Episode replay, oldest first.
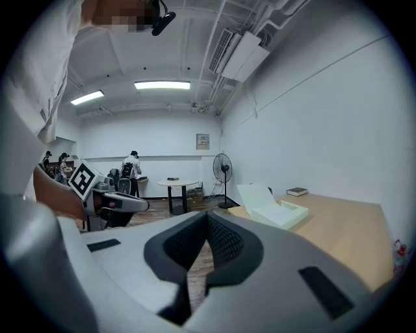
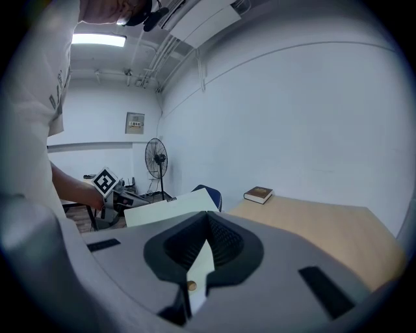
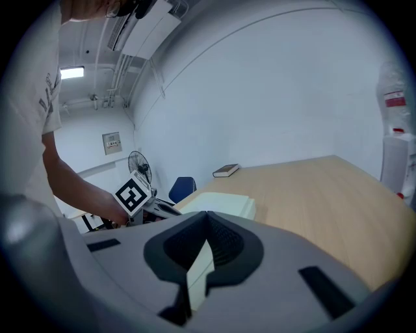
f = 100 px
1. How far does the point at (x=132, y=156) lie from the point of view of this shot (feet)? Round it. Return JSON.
{"result_ft": 6}
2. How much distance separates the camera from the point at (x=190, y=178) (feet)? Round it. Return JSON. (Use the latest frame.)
{"result_ft": 3}
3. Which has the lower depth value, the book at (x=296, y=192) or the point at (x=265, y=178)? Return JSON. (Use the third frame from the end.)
{"result": "book at (x=296, y=192)"}
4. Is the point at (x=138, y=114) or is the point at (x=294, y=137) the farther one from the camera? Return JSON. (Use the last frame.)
{"result": "point at (x=138, y=114)"}
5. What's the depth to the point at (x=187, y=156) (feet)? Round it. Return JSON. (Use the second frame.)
{"result_ft": 5}
